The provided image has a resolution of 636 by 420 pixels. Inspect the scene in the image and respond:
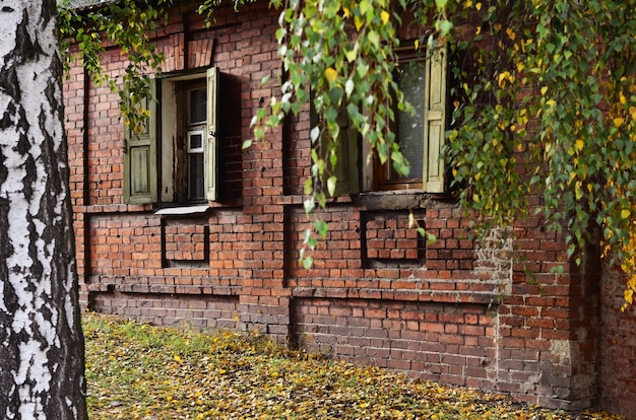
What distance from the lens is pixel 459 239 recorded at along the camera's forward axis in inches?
309

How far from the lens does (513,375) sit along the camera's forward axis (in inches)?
296

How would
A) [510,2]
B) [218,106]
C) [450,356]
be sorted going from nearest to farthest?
[510,2], [450,356], [218,106]

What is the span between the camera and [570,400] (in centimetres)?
719

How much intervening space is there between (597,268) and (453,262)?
4.06 ft

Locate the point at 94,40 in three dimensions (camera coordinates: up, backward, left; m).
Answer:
(1.89, -9.77, 2.48)

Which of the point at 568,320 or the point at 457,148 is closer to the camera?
the point at 457,148

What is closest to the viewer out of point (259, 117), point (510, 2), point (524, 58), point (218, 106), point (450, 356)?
point (259, 117)

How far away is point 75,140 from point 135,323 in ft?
8.15

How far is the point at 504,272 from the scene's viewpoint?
7566 mm

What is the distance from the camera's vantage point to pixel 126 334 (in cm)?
974

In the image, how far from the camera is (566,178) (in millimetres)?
4438

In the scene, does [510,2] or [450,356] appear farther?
[450,356]

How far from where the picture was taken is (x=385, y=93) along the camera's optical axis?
3.03 meters

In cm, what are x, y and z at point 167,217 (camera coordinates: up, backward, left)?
(-9, -1024, 176)

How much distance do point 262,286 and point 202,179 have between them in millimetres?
1754

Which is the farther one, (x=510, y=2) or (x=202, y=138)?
(x=202, y=138)

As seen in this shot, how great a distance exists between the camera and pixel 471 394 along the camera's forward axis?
762 cm

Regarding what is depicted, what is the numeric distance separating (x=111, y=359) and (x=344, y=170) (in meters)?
2.95

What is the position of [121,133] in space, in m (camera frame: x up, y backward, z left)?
(0.93, -10.70, 2.39)

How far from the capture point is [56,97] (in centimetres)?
411

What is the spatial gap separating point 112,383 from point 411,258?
2943 mm

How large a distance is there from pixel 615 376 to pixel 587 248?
3.57 ft
